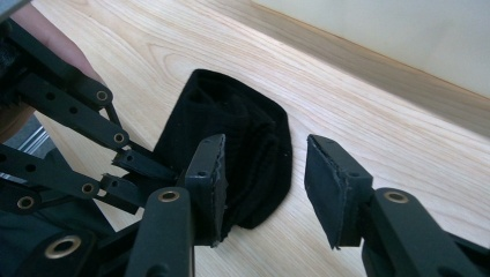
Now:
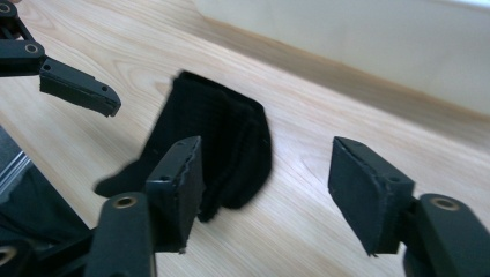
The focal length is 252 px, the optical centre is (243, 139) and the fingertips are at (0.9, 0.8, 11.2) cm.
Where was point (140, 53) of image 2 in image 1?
[177, 38]
